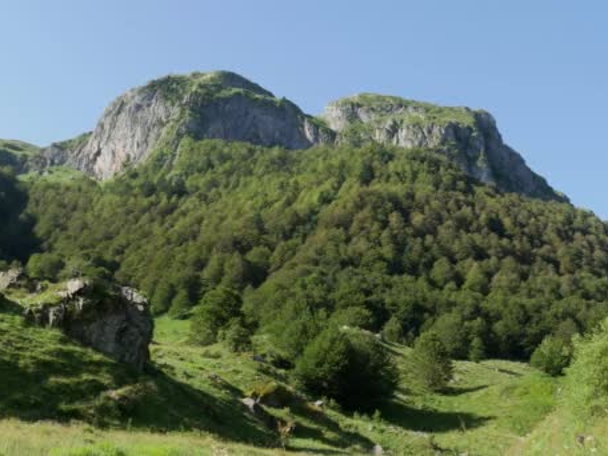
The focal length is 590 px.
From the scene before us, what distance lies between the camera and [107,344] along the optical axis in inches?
1367

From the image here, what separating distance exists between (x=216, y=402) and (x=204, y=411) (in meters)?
3.68

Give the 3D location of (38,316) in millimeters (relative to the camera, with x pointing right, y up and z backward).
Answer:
(-15182, -5067, -32967)

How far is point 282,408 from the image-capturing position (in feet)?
138

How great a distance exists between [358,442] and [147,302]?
697 inches

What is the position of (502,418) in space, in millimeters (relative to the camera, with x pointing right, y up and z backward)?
(18980, -18271, -57739)

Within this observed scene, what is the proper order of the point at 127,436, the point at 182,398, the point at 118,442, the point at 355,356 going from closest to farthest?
1. the point at 118,442
2. the point at 127,436
3. the point at 182,398
4. the point at 355,356

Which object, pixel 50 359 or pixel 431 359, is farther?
pixel 431 359

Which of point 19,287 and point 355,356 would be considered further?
point 355,356

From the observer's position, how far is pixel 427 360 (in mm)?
75117

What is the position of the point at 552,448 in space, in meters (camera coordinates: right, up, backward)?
(9.02, -8.03, -21.93)

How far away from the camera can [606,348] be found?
33533 millimetres

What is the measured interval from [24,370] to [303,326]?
49.4 meters

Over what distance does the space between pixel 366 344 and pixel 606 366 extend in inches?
1469

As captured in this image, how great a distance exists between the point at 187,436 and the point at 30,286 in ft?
83.2

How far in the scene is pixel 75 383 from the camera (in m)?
28.2

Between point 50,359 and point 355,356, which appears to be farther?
point 355,356

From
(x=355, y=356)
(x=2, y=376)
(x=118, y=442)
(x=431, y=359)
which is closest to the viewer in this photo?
(x=118, y=442)

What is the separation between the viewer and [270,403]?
42.5 m

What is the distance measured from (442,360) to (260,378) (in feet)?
104

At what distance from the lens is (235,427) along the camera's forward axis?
3325 cm

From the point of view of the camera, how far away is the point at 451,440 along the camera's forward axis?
1922 inches

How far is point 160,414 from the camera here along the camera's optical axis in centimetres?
2902
